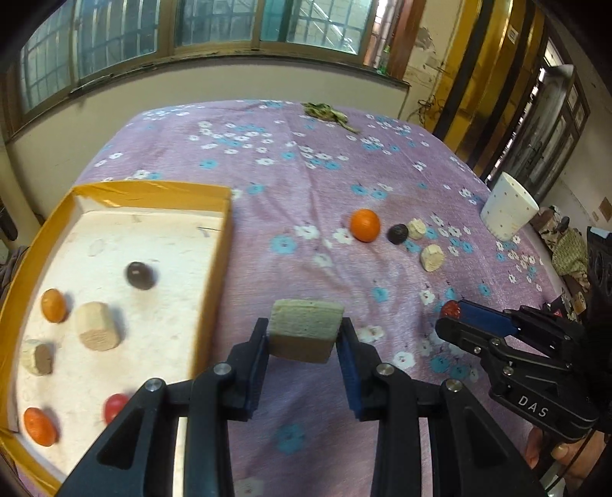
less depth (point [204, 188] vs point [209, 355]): point [209, 355]
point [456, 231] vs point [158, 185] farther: point [456, 231]
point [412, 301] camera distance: 21 centimeters
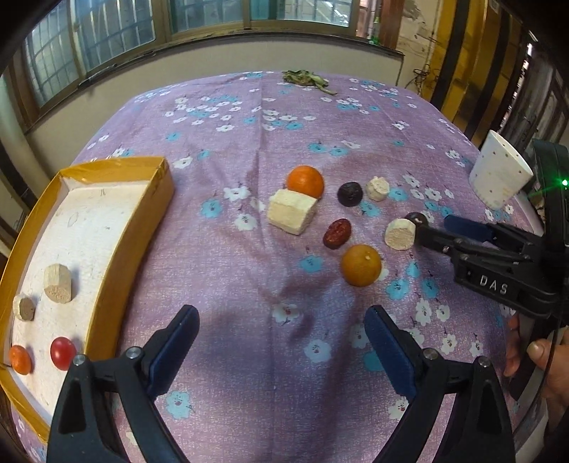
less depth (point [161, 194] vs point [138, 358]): point [138, 358]
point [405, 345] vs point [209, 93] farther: point [209, 93]
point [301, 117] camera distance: 31 centimeters
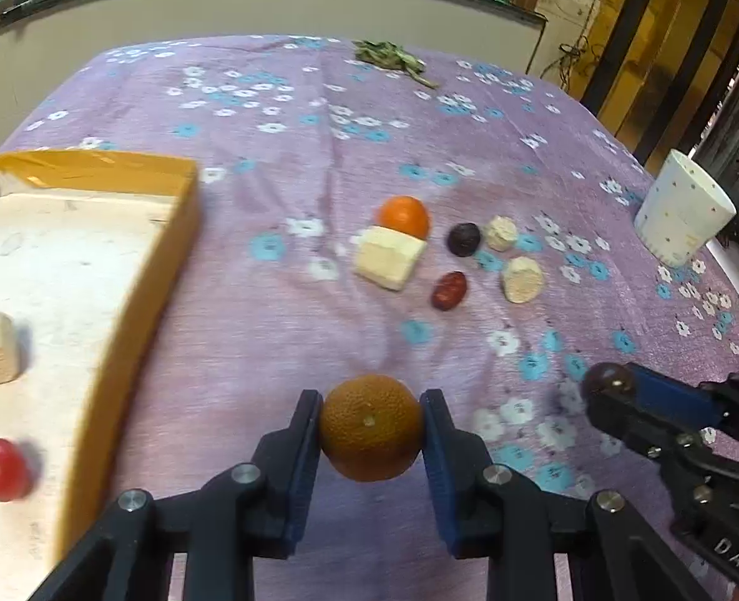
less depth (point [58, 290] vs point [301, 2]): point [58, 290]
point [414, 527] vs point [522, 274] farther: point [522, 274]
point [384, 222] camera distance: 24 centimeters
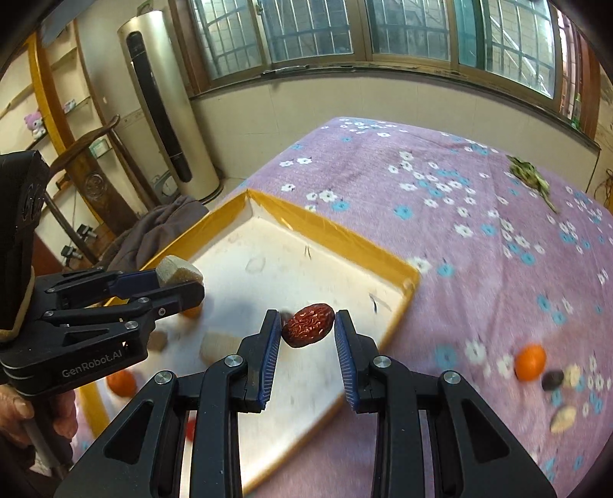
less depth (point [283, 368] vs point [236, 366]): point [236, 366]
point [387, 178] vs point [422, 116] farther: point [422, 116]
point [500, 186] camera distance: 29 centimeters
